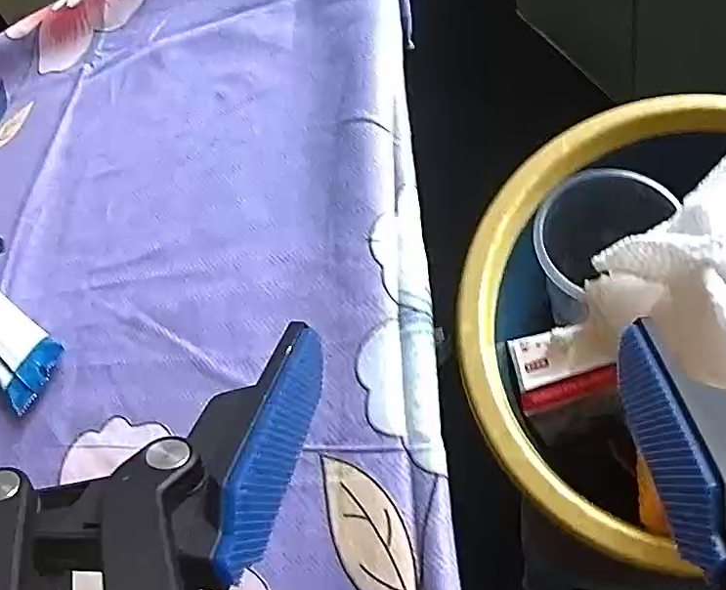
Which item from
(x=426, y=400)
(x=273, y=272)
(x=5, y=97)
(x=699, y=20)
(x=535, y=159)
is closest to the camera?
(x=426, y=400)

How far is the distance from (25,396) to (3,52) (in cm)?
34.1

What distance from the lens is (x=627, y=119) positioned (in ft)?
0.892

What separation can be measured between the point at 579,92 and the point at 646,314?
1.006 metres

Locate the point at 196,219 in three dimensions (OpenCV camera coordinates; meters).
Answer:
(-0.077, -0.033, 0.271)

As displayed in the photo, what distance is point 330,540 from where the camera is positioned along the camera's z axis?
0.185 m

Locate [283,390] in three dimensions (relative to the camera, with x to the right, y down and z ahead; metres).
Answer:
(-0.014, 0.017, 0.108)

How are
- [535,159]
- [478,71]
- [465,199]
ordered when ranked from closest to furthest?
[535,159] → [465,199] → [478,71]

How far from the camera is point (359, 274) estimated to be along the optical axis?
0.739ft

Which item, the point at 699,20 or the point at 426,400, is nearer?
the point at 426,400

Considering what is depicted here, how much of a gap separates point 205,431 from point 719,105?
287 mm

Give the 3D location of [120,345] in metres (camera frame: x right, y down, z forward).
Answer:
(-0.107, 0.025, 0.251)

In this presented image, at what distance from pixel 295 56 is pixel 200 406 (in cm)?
18.9

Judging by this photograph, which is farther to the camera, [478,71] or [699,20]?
[478,71]

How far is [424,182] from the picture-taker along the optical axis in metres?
1.120

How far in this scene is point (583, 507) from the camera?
0.664 ft

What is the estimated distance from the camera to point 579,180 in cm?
28.2

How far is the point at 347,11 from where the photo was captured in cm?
30.2

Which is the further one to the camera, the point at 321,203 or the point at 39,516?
the point at 321,203

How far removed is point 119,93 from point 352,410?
265 millimetres

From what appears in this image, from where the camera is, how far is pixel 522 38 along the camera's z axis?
121.7 centimetres

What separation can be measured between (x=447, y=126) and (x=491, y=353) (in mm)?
997

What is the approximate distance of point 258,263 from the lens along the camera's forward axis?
0.247m
